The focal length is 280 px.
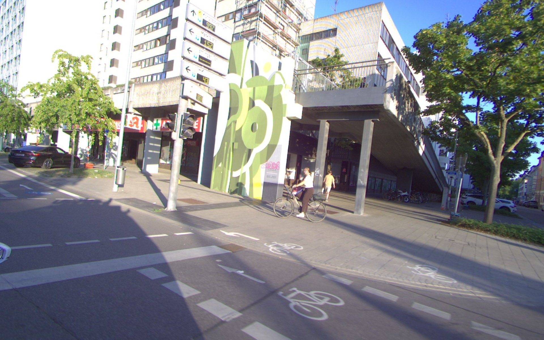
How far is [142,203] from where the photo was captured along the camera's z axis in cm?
1010

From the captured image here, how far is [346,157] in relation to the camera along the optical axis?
2855 cm

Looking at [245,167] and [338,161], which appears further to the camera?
[338,161]

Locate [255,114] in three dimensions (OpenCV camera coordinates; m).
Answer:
(-0.93, -3.19, 14.58)

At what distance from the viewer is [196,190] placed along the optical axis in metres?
15.6

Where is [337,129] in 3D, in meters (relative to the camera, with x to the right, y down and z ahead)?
(4.01, -2.89, 17.32)

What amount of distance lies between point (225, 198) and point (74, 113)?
8.84 m

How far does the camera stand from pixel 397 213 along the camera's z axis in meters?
14.8

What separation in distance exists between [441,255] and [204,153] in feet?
48.7

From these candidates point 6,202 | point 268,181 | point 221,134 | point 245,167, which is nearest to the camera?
point 6,202

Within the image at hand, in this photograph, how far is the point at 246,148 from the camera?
14.8 metres

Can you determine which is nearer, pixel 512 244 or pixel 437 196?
pixel 512 244

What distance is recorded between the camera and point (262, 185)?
14091 millimetres

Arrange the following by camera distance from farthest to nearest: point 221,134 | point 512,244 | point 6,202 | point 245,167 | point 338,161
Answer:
point 338,161, point 221,134, point 245,167, point 512,244, point 6,202

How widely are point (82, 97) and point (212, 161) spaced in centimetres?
811

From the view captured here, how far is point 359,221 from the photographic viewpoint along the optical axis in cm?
1083

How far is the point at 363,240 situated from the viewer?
7929mm

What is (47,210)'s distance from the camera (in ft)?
24.2

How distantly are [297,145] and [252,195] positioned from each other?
533 inches

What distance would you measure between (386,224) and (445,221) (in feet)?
16.2

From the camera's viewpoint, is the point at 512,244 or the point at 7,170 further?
the point at 7,170

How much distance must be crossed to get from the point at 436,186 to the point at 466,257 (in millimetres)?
27684

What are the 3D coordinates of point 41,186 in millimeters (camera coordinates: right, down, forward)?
(-9752, 365, 11745)
